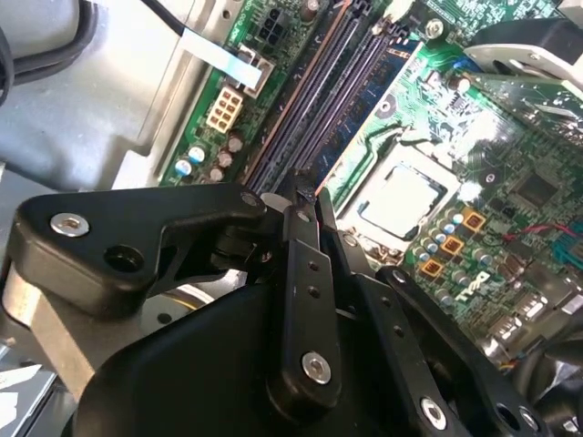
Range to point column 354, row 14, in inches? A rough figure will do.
Looks like 6 inches.
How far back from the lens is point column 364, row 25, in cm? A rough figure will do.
It's roughly 16 centimeters from the lens.
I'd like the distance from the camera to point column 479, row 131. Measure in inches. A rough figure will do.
Somewhere near 7 inches.
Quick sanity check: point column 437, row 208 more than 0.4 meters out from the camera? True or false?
False.
